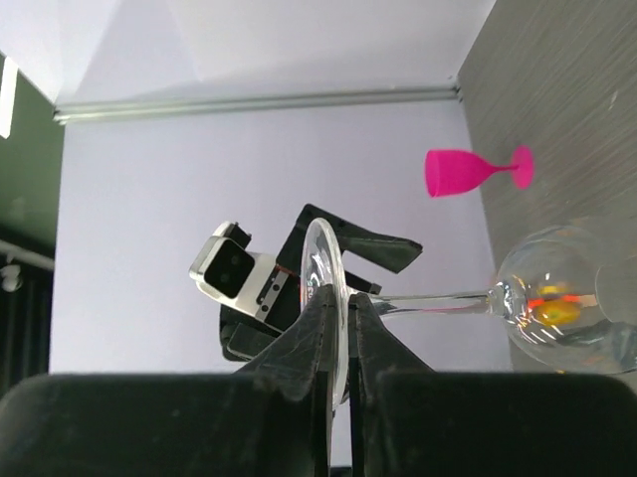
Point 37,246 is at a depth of 245 cm.
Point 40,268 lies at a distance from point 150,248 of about 189 cm.
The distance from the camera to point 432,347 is 91 cm.
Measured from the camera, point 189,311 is 92 cm away.
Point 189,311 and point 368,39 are 68 cm apart.
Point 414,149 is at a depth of 102 cm.
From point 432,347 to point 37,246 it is 235 cm.
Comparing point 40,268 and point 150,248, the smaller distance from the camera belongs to point 150,248.
